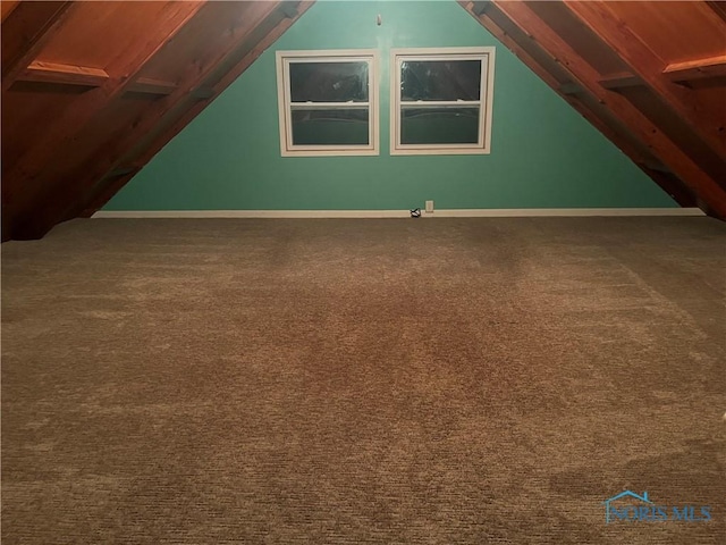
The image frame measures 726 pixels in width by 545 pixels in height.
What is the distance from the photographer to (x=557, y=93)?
5.11 meters

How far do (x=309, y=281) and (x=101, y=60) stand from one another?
1.64 m

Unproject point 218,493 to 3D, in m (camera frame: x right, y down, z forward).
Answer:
(-0.40, 0.60, 1.61)

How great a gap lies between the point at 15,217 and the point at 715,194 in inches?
205

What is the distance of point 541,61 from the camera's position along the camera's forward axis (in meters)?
4.83

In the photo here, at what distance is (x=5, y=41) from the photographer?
2217mm

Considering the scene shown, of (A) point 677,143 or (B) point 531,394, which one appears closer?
(B) point 531,394

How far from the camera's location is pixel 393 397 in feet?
6.91

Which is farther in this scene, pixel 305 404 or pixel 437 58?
pixel 437 58

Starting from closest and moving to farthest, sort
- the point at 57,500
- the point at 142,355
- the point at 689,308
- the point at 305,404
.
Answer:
the point at 57,500, the point at 305,404, the point at 142,355, the point at 689,308

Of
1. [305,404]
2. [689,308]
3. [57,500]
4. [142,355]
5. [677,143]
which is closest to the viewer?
[57,500]

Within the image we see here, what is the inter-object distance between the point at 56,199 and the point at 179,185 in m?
1.17

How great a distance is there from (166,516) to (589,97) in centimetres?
433

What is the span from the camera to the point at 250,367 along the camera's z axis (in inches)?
93.0

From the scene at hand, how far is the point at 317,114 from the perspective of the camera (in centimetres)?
708

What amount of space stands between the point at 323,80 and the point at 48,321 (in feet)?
11.2

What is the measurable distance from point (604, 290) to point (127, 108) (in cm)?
332

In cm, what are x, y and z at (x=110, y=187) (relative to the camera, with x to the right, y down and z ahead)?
(-230, -77, 534)

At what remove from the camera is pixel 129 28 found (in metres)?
3.05

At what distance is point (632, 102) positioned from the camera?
399cm

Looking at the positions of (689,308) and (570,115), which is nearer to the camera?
(689,308)

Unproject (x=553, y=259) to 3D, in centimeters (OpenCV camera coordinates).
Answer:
(125, -9, 386)

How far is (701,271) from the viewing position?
351 centimetres
